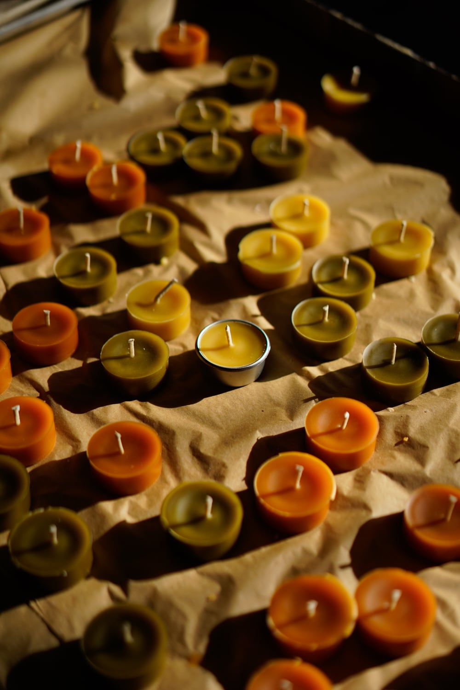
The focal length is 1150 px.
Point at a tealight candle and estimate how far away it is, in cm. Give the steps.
Position in the image: (394, 611)
Edge pixels: (381, 568), (409, 653)
Span in pixels = √((409 − 381)² + (653 − 568)²) = 89 px
Physical span ≈ 4.0 cm
Distance from the camera = focal length × physical span / span in pixels = 1150 × 4.0 / 89 = 51.7 cm
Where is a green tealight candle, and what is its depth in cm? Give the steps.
Position in the image: (395, 369)
Edge pixels: (366, 347), (422, 390)
Span in pixels = √((422 − 366)² + (390 − 347)²) = 71 px
Physical span ≈ 3.7 cm
Distance from the camera = focal length × physical span / span in pixels = 1150 × 3.7 / 71 = 59.9 cm
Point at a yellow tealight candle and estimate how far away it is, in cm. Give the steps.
Position in the image: (270, 258)
Edge pixels: (238, 248), (301, 267)
Span in pixels = √((301 − 238)² + (267 − 248)²) = 66 px
Physical span ≈ 3.8 cm
Distance from the camera = focal length × physical span / span in pixels = 1150 × 3.8 / 66 = 66.2 cm
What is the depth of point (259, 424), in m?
0.596
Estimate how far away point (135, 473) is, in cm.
55.9
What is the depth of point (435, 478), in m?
0.567
